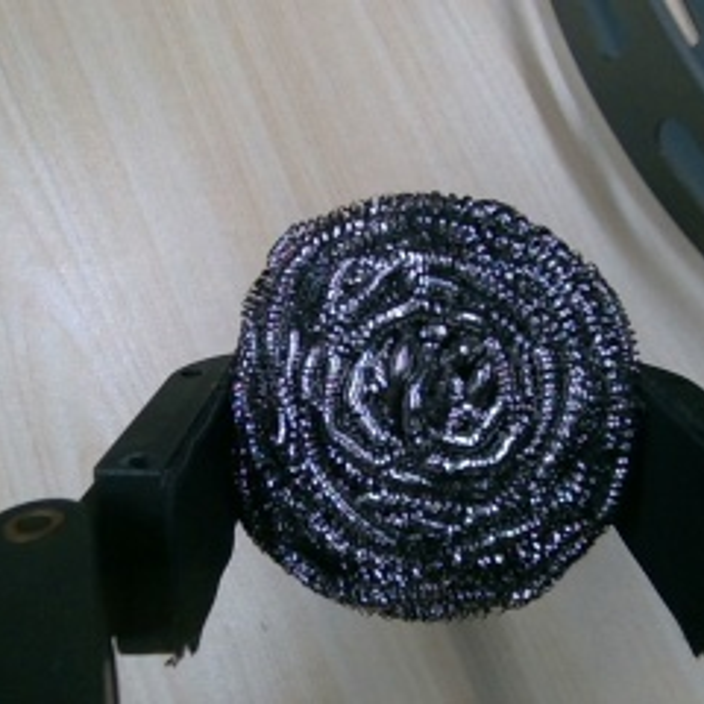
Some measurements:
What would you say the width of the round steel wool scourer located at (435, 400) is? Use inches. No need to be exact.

Approx. 2 inches.

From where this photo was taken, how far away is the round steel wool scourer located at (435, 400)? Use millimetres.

Approx. 67 millimetres.

